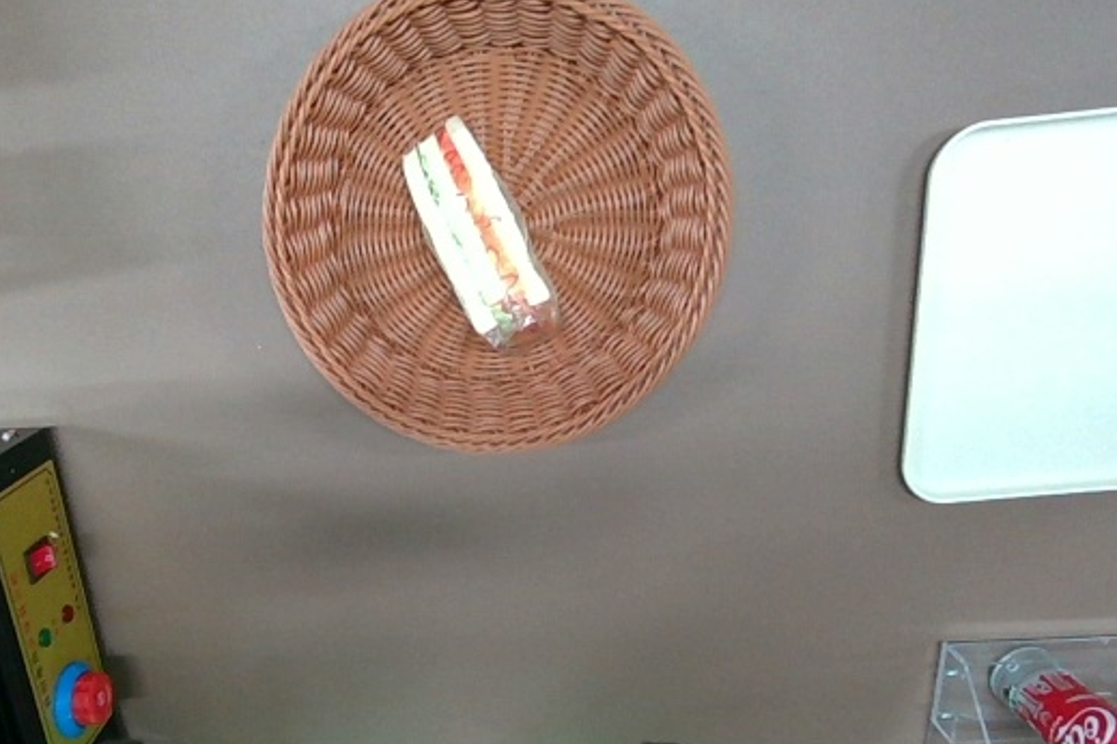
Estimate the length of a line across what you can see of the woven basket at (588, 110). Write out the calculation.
Actual span ≈ 28.7 cm
Opposite edges: (265, 206), (728, 206)
Span in pixels = 728 − 265 = 463 px
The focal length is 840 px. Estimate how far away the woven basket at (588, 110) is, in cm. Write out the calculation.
Distance = focal length × actual span ÷ span in pixels = 840 × 28.7 ÷ 463 = 52.1 cm
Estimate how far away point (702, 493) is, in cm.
63.7
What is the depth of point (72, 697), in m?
0.634
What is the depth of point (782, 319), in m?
0.587
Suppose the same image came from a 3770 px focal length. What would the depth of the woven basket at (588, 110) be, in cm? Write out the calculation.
Distance = focal length × actual span ÷ span in pixels = 3770 × 28.7 ÷ 463 = 233.7 cm
